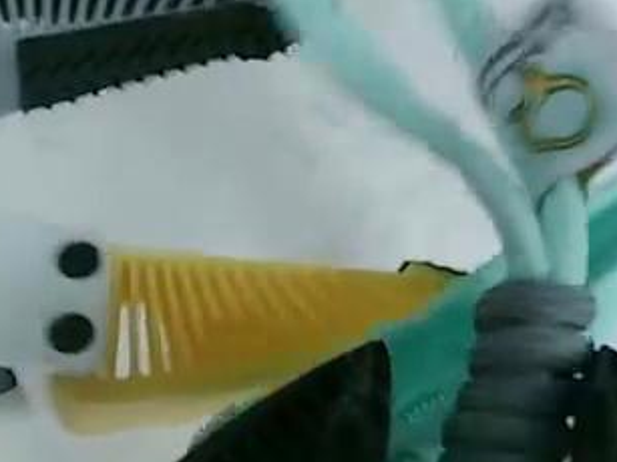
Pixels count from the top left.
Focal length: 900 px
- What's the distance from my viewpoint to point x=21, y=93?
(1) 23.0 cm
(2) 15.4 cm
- (2)
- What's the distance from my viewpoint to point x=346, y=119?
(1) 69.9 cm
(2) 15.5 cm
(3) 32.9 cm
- (3)
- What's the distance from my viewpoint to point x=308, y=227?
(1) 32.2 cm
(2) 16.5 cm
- (1)
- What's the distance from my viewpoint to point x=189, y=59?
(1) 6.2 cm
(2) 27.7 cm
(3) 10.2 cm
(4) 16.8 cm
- (4)
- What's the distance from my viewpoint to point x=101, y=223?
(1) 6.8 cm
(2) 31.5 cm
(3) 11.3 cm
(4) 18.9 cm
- (2)
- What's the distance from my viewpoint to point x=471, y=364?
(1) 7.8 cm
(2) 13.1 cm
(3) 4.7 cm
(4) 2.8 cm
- (2)
